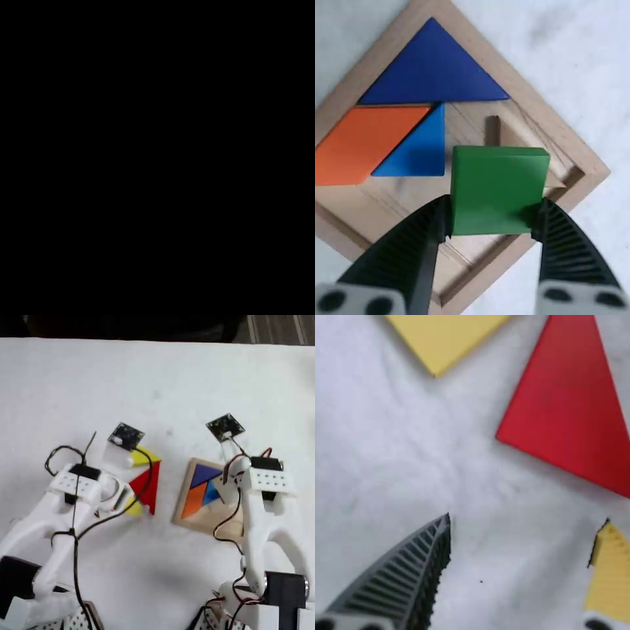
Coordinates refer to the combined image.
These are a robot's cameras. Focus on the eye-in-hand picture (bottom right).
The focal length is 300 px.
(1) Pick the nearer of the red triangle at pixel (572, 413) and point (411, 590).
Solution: point (411, 590)
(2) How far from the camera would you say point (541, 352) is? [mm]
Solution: approximately 113 mm
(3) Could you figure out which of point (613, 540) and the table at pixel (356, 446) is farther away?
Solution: the table at pixel (356, 446)
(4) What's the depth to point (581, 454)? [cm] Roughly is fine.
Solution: approximately 12 cm
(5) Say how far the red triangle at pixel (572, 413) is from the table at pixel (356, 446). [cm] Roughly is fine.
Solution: approximately 9 cm
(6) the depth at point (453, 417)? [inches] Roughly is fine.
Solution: approximately 5 in
